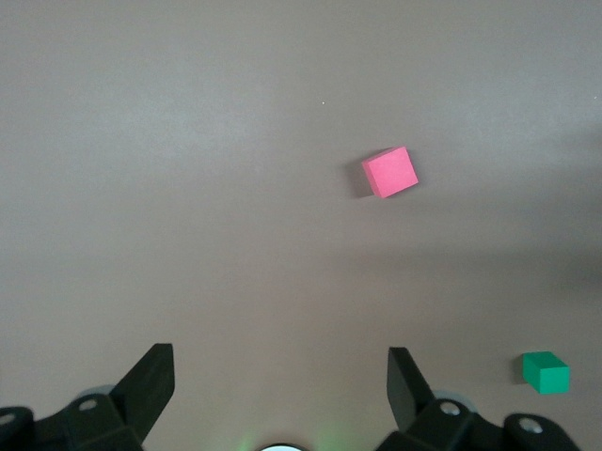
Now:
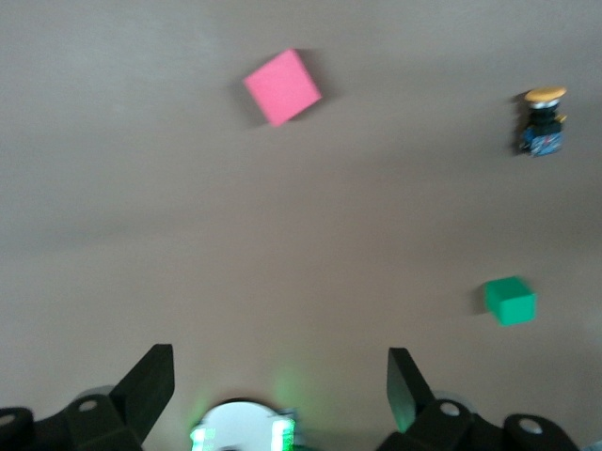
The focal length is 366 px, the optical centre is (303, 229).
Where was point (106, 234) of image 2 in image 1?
[216, 265]
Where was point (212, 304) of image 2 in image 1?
[285, 341]
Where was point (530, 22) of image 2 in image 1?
[564, 153]
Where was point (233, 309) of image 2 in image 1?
[303, 349]
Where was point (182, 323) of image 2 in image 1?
[254, 356]
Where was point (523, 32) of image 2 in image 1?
[558, 159]
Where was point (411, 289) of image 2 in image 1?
[459, 351]
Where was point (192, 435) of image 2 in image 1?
out of view
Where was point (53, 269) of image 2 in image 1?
[160, 288]
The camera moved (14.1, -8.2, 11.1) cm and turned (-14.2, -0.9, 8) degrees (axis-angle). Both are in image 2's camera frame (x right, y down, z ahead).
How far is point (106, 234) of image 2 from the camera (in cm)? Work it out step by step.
Match in image 1: (216, 265)
Lens distortion: small
With the camera's turn undone = (216, 265) rotated by (14.2, 0.9, -8) degrees = (221, 186)
Shift in x = 221 - 106 = 115 px
Pixels from centre = 221 - 303 = -82 px
Depth = (focal length * move right - pixels from centre * move ahead) / shift = (366 * 14.1 - (-82) * 11.1) / 115 = (5160.6 - (-910.2)) / 115 = 6070.8 / 115 = 52.8 cm
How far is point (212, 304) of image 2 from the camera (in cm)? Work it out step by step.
Match in image 1: (285, 341)
Lens distortion: small
With the camera's turn undone = (285, 341) rotated by (14.2, 0.9, -8) degrees = (300, 248)
Shift in x = 300 - 212 = 88 px
Pixels from centre = 300 - 303 = -3 px
Depth = (focal length * move right - pixels from centre * move ahead) / shift = (366 * 14.1 - (-3) * 11.1) / 88 = (5160.6 - (-33.3)) / 88 = 5193.9 / 88 = 59.0 cm
